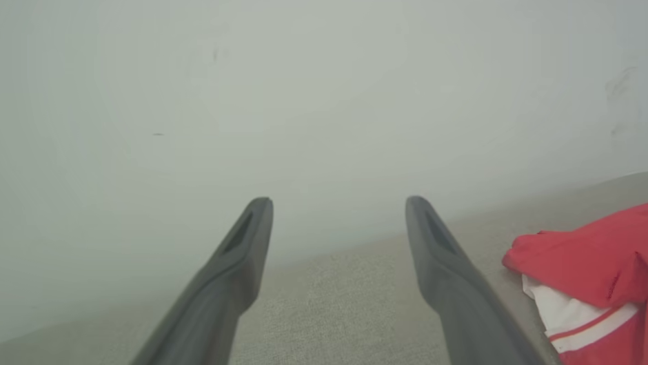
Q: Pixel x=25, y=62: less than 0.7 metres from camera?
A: Yes.
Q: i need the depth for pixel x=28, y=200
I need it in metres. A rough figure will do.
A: Its depth is about 0.49 metres.
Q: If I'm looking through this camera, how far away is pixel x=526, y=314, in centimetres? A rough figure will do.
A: I'd say 28 centimetres.
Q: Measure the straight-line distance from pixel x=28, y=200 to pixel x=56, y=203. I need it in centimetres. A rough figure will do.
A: They're about 3 centimetres apart.
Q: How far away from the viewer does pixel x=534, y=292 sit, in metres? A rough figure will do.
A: 0.29 metres from the camera.
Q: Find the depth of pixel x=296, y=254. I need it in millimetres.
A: That's 596 millimetres.
